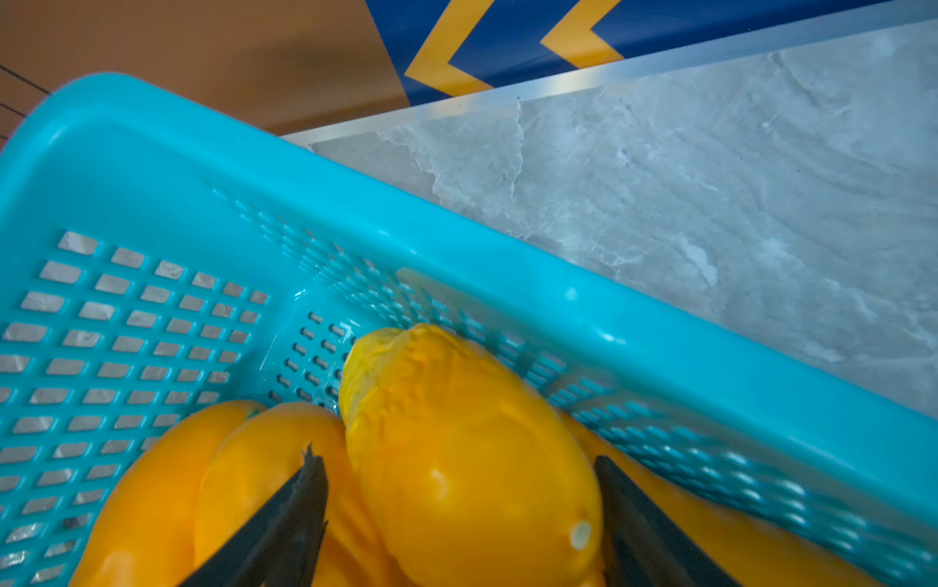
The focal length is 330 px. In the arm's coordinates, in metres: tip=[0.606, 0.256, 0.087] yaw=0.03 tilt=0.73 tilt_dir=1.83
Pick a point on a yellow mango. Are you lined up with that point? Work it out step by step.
Yellow mango: at (472, 422)
Spot straight below the gripper: (460, 474)
Offset right in the picture ≈ 0.007 m
Offset up in the picture ≈ 0.016 m
Picture right, in the arm's axes = (cos(yaw), sin(yaw)) = (cos(0.03), sin(0.03)) = (1.000, 0.030)
Picture up, in the arm's axes = (-sin(yaw), cos(yaw)) = (-0.030, 1.000)
Move = offset right × picture right + offset up × picture up = 0.007 × (1.000, 0.030) + 0.016 × (-0.030, 1.000) = (0.007, 0.016) m
Target = tip + move = (0.606, 0.256) + (0.007, 0.016) = (0.613, 0.272) m
Distance to move = √(0.007² + 0.016²) = 0.017 m
Lined up (within 0.02 m)? 0.017 < 0.02, so yes
